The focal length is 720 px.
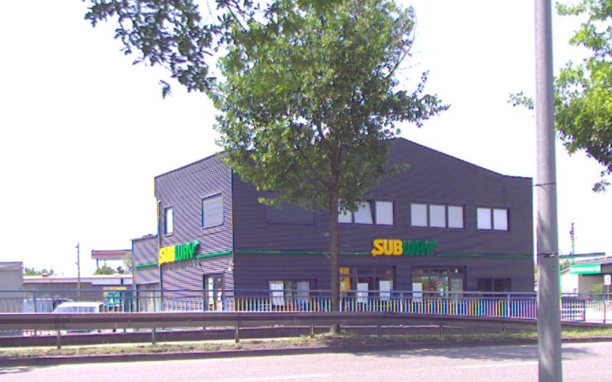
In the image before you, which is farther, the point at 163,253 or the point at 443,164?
the point at 443,164

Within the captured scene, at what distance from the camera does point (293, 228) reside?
97.9ft

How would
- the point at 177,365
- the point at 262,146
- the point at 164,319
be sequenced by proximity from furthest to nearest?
the point at 262,146 → the point at 164,319 → the point at 177,365

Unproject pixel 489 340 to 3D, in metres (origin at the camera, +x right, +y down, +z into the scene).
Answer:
(4.54, 3.57, 17.79)

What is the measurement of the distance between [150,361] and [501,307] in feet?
49.1

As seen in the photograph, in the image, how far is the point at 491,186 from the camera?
37090 mm

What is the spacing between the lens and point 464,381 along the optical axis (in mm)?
10578

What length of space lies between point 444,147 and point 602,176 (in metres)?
24.7

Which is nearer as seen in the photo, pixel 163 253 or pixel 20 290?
pixel 20 290

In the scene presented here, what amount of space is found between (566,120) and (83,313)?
923cm

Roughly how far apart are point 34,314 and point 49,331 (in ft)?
10.4

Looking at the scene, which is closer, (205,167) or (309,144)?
(309,144)

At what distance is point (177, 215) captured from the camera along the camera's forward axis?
104 feet

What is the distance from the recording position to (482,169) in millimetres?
36736

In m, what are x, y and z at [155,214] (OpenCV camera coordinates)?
(-7.11, 1.05, 33.58)

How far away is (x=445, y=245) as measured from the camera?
3488cm

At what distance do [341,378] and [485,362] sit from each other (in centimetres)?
386

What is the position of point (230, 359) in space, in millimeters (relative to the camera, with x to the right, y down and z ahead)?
(-1379, 2955, 12789)

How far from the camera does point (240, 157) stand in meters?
16.5

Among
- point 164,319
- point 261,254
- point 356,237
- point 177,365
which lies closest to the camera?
point 177,365

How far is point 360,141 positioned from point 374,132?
0.45 metres

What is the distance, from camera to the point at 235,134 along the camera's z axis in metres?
16.7

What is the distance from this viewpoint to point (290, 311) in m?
16.3
